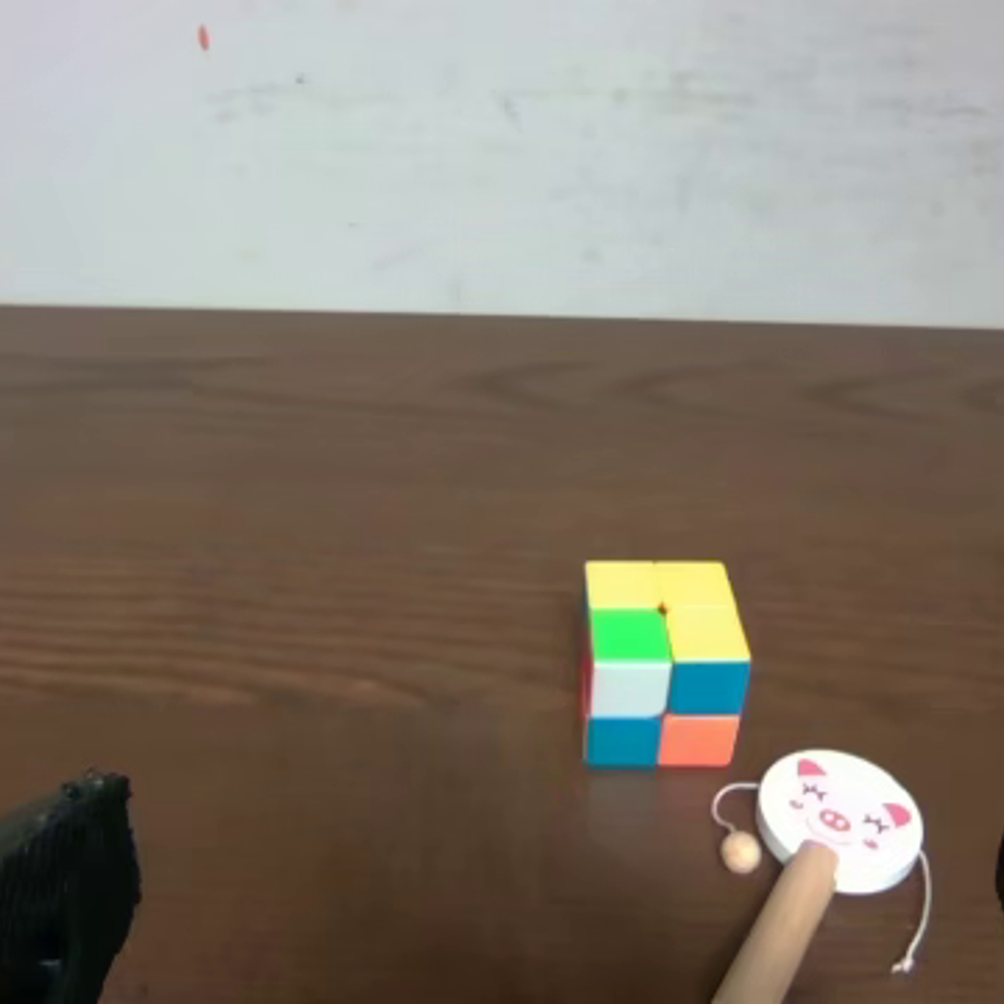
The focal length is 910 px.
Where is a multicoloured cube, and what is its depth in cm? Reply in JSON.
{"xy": [665, 687], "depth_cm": 28.5}
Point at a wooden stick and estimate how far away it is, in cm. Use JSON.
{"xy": [807, 893], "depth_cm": 25.6}
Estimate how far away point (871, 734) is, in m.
0.322
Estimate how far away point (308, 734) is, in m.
0.315
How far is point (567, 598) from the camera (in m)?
0.378
